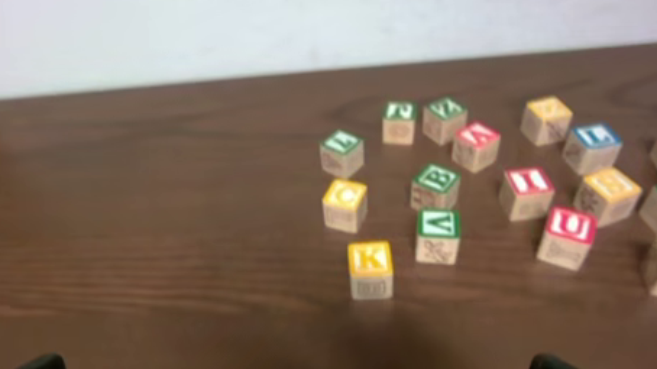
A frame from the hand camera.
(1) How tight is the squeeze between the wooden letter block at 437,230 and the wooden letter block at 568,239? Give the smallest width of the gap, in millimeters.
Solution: 58mm.
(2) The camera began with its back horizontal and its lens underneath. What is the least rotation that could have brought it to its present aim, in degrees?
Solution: 48°.
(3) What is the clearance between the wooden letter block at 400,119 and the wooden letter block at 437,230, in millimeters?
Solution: 120mm.
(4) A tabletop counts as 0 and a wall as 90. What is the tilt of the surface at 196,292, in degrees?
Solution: 0°.
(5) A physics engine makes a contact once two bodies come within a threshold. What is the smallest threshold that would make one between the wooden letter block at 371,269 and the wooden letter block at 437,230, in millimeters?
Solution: 23mm.
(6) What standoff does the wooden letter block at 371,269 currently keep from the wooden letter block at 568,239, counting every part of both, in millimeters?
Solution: 111mm.
